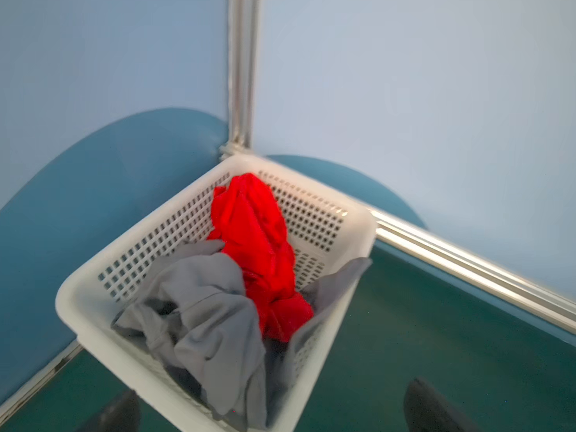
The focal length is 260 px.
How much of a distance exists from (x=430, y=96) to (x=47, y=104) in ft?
1.424

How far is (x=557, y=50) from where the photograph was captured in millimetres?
296

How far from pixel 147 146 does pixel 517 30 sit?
442 mm

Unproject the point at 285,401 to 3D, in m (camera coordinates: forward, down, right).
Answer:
(0.215, 0.149, -0.002)

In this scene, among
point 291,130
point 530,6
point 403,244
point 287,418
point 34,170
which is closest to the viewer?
point 287,418

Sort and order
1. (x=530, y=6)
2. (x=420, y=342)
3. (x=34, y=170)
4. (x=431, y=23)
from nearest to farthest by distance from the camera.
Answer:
(x=34, y=170) < (x=530, y=6) < (x=431, y=23) < (x=420, y=342)

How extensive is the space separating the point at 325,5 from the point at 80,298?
0.440 m

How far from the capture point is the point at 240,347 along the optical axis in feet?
0.745

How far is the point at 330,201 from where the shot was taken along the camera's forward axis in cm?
42.0

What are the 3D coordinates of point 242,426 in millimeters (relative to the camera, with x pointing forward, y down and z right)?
(209, 166, -38)

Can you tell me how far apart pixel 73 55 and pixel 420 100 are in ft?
1.313

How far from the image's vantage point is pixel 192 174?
45.0 cm

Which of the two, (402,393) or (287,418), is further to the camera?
(402,393)

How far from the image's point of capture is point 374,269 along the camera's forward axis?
457mm

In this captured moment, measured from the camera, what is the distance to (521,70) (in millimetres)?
315

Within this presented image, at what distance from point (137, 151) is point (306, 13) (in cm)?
29.1

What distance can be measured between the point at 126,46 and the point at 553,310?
0.614m

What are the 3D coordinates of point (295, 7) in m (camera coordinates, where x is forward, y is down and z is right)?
(0.382, -0.269, 0.008)

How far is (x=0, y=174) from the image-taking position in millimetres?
224

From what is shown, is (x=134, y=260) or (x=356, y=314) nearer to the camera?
(x=134, y=260)

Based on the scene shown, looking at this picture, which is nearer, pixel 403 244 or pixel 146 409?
pixel 146 409

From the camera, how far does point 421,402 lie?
0.266 feet

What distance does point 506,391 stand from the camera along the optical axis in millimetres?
359
